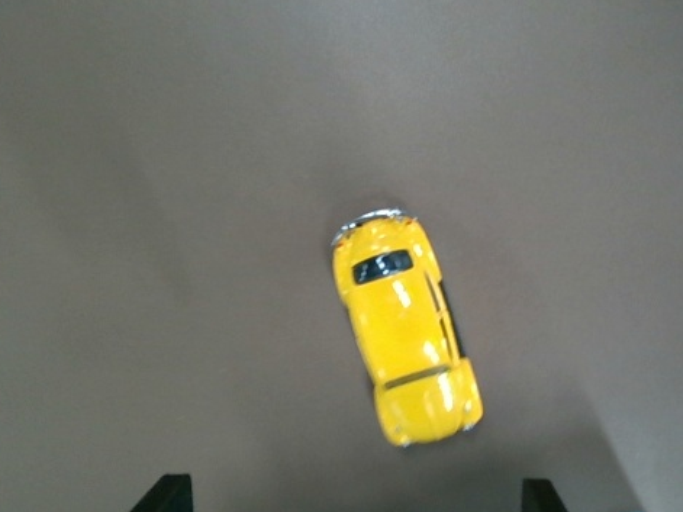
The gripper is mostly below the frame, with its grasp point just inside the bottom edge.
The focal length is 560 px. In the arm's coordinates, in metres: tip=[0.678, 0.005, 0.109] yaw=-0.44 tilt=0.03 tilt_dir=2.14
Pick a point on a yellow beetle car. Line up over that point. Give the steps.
Yellow beetle car: at (385, 263)
Where the gripper would land: (378, 400)
Gap right in the image ≈ 0.004 m
Gap up in the image ≈ 0.062 m
Image right, in the arm's axes = (cos(yaw), sin(yaw)) = (cos(-0.44), sin(-0.44)) = (0.905, -0.426)
Image up, in the arm's axes = (-sin(yaw), cos(yaw)) = (0.426, 0.905)
Move = gap right × image right + gap up × image up = 0.004 × (0.905, -0.426) + 0.062 × (0.426, 0.905) = (0.030, 0.054) m
Goal = tip + move = (0.678, 0.005) + (0.030, 0.054) = (0.708, 0.059) m
Distance to move = √(0.030² + 0.054²) = 0.062 m
Lined up before the move (within 0.02 m)? 0.062 ≥ 0.02, so no
